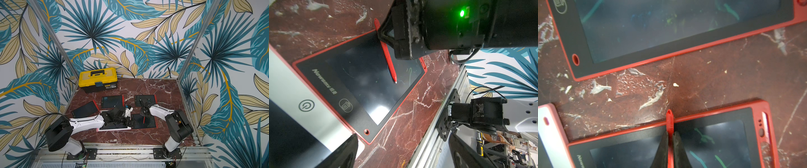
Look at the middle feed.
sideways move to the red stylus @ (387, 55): left 32 millimeters
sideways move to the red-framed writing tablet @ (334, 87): left 94 millimeters
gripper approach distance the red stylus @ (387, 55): 130 millimeters
